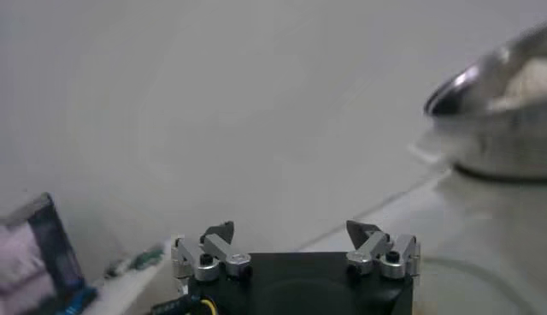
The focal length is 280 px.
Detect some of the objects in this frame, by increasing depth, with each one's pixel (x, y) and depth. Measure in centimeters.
- silver metal bowl: [512, 143]; 22.7 cm
- green object: [152, 256]; 51.7 cm

